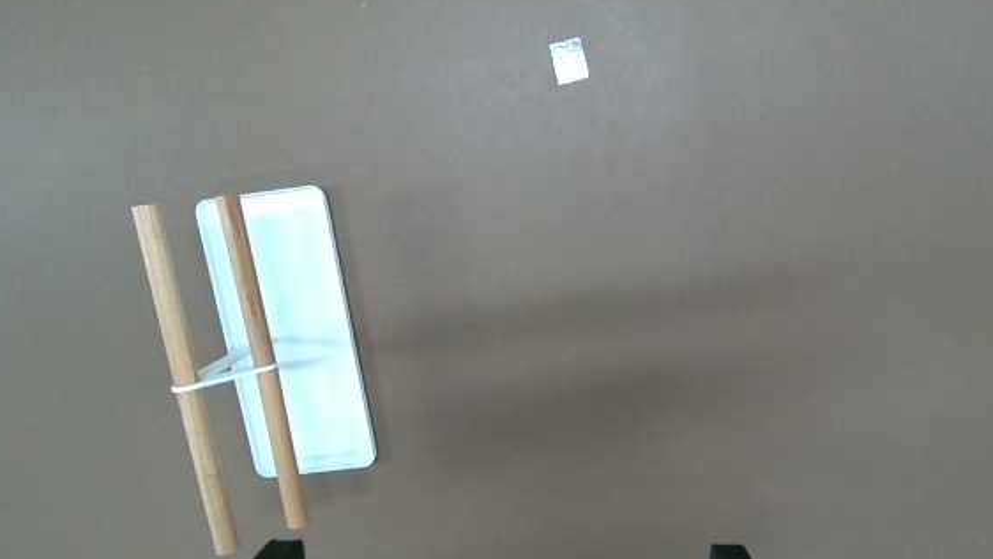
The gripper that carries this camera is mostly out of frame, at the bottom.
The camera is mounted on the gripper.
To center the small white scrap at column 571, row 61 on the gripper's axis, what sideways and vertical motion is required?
Right: 0.024 m; up: 0.212 m.
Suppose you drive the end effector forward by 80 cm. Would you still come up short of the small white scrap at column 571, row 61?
No.
